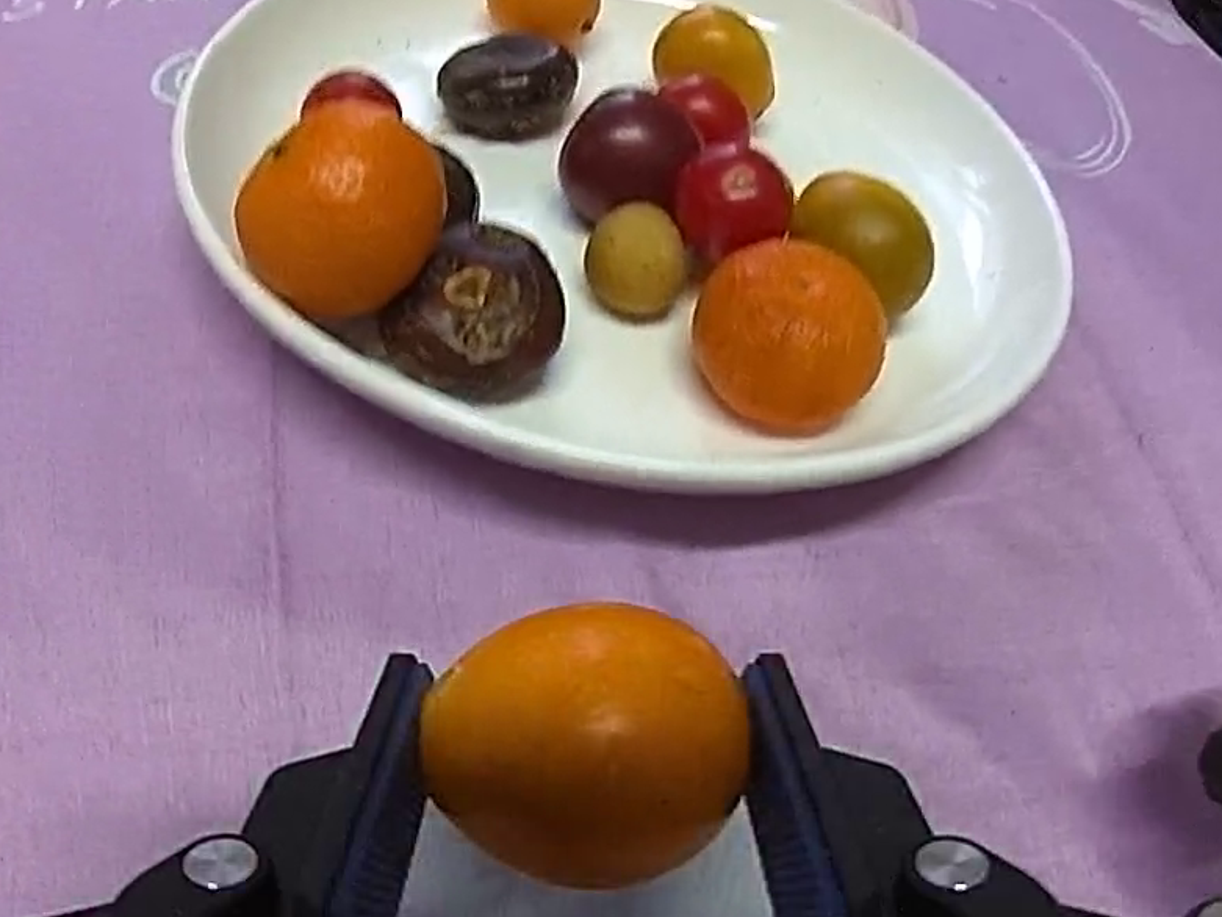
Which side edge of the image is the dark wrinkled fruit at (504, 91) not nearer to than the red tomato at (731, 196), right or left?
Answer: right
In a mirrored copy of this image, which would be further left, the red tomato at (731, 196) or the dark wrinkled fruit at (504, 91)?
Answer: the red tomato
